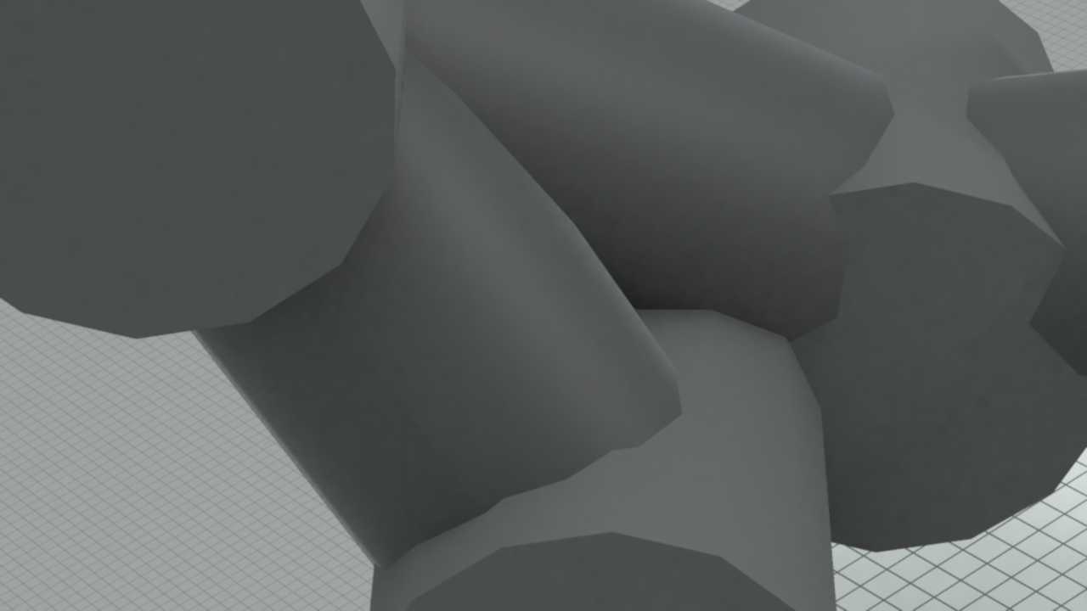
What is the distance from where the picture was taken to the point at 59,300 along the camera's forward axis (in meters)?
0.728

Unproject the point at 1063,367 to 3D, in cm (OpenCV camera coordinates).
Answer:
(12.2, 1.5, 86.2)

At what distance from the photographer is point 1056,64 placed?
2.566 m

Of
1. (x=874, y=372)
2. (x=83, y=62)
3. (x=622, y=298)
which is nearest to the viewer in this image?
(x=83, y=62)

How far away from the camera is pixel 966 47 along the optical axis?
35.42 inches

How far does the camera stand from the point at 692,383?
0.811 m

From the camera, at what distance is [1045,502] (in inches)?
40.01

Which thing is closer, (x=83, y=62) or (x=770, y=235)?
(x=83, y=62)

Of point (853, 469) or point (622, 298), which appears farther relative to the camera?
point (853, 469)

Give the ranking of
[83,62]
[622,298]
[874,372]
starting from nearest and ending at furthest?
[83,62] < [622,298] < [874,372]

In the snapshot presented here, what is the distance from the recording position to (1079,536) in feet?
3.282

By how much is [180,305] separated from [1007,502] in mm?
244

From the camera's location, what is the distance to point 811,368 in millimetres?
863

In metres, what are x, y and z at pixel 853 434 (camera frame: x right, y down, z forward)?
(0.073, 0.031, 0.873)

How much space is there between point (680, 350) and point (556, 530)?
7.6cm

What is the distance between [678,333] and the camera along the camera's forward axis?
82.6 centimetres

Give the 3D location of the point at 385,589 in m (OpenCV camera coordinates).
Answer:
(-0.034, 0.061, 0.791)

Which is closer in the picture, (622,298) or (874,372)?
(622,298)

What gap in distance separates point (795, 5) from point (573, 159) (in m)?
0.151

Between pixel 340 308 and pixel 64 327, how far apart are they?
1782 millimetres

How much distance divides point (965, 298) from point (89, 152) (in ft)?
0.772

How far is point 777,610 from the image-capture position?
76.6cm

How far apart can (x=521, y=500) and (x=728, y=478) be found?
0.152 ft
